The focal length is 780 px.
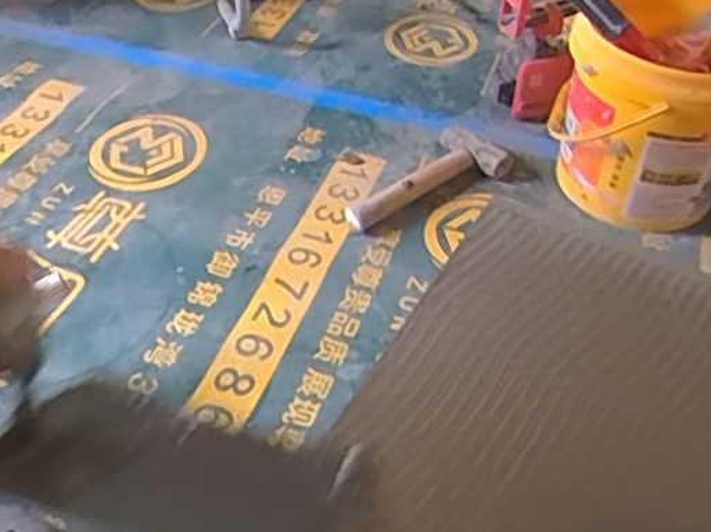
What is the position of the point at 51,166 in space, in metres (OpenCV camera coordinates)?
(-0.417, -0.137, 1.073)

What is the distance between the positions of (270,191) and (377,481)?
721 millimetres

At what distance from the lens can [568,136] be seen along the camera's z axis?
1.01 m

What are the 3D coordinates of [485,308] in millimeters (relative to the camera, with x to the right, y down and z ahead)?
(76, 24, 459)

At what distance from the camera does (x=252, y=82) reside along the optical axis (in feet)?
4.03

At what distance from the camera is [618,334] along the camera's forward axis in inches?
17.38

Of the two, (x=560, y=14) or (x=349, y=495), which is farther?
(x=560, y=14)

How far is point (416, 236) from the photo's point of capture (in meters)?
1.01

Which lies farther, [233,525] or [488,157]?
[488,157]

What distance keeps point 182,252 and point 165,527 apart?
65.0 cm

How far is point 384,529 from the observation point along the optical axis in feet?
1.17

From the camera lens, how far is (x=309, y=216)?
102.4 centimetres

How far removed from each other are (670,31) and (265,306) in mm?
664

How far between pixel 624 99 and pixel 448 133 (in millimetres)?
299

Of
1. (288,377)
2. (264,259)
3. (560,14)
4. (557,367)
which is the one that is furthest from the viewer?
(560,14)

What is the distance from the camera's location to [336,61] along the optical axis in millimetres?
1262

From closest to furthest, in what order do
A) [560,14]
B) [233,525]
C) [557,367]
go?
[233,525]
[557,367]
[560,14]

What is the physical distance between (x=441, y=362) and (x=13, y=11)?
1.22 meters

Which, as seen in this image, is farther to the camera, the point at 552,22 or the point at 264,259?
the point at 552,22

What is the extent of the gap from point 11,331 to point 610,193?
787 mm

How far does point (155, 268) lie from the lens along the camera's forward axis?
963 mm

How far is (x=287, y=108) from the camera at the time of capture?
1180mm

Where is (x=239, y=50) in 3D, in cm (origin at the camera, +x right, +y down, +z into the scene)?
(-19.4, -36.0, 128.9)
